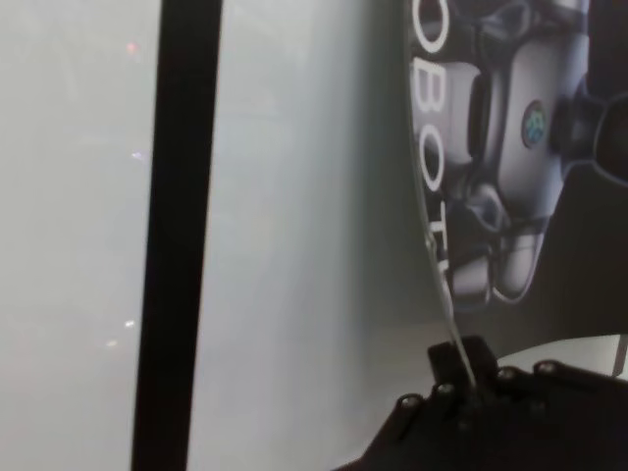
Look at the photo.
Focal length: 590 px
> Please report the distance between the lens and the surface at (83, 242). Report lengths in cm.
~13.9 cm
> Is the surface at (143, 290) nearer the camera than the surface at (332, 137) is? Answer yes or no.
yes
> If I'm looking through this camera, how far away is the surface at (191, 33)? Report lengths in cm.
~14.4 cm
